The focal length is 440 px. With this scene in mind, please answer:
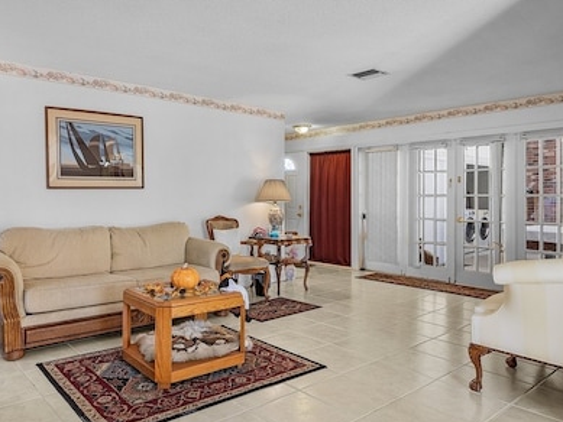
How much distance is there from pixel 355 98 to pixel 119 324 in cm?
387

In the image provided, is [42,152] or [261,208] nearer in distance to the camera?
[42,152]

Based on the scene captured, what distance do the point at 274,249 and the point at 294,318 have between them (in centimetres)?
236

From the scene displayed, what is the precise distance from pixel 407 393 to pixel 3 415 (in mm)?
2371

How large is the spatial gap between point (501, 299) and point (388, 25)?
6.84ft

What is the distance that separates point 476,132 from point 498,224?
4.08ft

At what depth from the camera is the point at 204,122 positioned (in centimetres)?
545

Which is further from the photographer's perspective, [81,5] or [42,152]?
[42,152]

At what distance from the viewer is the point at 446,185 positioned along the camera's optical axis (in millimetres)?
6622

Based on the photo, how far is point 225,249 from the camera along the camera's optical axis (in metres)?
4.53

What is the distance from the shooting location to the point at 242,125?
19.4ft

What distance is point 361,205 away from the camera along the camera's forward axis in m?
7.53

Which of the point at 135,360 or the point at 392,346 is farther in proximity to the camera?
the point at 392,346

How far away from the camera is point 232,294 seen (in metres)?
3.09

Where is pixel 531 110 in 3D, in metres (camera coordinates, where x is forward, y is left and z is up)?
(5.83, -2.99, 1.23)

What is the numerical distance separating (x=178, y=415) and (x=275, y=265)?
3347mm

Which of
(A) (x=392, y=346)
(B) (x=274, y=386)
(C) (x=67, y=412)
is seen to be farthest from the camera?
(A) (x=392, y=346)

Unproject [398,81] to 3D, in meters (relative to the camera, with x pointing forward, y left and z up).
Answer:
(4.93, -1.22, 1.39)

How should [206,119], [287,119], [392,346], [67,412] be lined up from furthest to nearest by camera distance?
[287,119] > [206,119] > [392,346] > [67,412]

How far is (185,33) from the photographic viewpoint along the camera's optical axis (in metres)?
3.34

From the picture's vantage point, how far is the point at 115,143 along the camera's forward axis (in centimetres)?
454

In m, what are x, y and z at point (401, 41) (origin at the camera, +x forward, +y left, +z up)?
(3.70, -0.94, 1.37)

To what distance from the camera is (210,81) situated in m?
4.68
